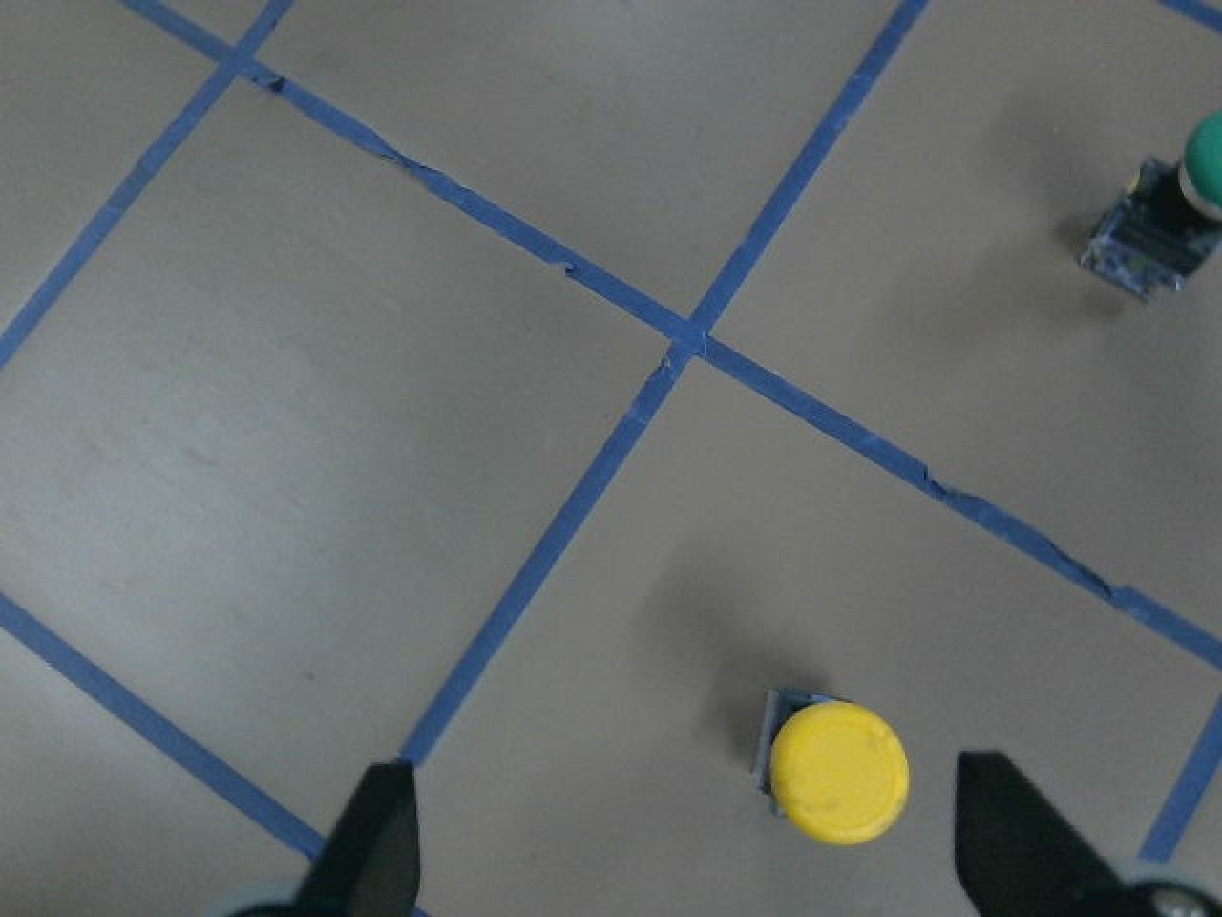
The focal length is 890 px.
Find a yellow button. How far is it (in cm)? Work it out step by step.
Pixel: (837, 759)
Edges: (839, 702), (839, 843)
Size in pixels = 843 − 702 = 141 px
Physical size ≈ 3.9 cm
Depth = focal length × physical size / size in pixels = 890 × 3.9 / 141 = 24.6 cm
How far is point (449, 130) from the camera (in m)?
0.382
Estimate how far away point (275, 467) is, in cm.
36.2
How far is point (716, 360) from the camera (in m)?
0.357
